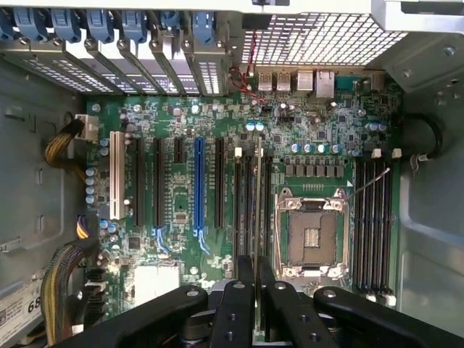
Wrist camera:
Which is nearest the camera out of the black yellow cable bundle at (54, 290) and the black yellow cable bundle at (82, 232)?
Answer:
the black yellow cable bundle at (54, 290)
